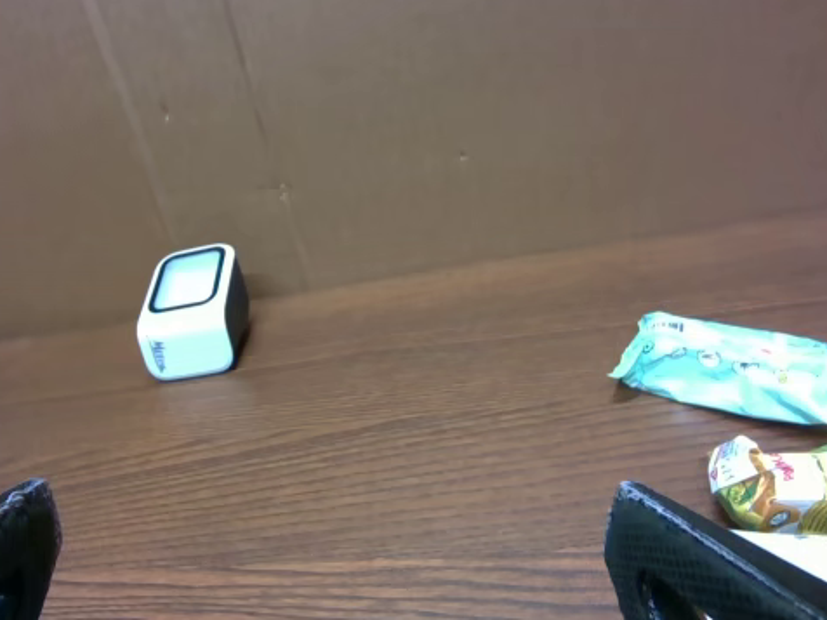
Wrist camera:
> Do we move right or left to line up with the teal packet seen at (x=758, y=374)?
That's right.
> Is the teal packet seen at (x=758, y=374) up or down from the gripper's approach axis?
Go down.
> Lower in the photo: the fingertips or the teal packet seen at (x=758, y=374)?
The fingertips are lower in the photo.
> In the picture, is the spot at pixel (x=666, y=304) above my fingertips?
Yes.
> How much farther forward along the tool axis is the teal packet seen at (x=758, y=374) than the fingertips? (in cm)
Still 20.4 cm.
